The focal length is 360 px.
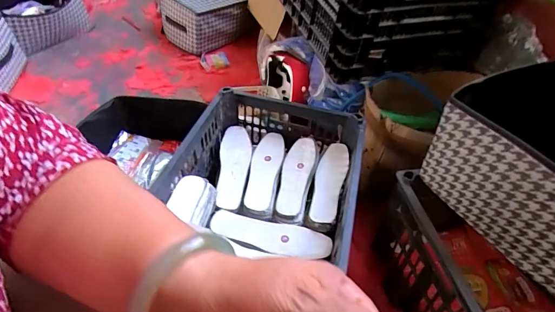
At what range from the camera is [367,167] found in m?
0.885

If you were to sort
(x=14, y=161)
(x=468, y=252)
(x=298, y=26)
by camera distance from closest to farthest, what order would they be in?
(x=14, y=161) → (x=468, y=252) → (x=298, y=26)

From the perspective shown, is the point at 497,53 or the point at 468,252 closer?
the point at 468,252

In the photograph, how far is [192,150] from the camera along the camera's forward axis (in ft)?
2.442

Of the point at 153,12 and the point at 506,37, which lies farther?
the point at 153,12

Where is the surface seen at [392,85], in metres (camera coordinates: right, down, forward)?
(0.288, -0.176, 0.898)

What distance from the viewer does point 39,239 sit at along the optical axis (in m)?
0.258

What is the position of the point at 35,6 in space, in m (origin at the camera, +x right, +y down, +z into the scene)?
(-1.218, -0.754, 1.812)

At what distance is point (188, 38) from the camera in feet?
5.119

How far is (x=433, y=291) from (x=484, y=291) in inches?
7.60

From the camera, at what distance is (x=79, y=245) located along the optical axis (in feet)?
0.835

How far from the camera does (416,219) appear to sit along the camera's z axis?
2.134 ft

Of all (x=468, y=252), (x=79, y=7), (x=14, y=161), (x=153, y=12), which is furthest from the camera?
(x=153, y=12)

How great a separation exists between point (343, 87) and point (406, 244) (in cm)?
41.5

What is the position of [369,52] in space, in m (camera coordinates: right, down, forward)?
(0.211, -0.240, 0.829)

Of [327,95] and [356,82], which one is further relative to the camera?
[327,95]

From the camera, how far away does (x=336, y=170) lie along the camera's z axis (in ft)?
2.629

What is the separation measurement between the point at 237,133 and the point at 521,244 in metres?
0.617

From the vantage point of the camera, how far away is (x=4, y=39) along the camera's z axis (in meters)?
1.429

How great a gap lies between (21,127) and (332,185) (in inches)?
23.89

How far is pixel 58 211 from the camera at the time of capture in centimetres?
25.9

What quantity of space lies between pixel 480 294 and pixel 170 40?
5.081ft

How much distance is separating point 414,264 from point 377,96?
44.1 cm
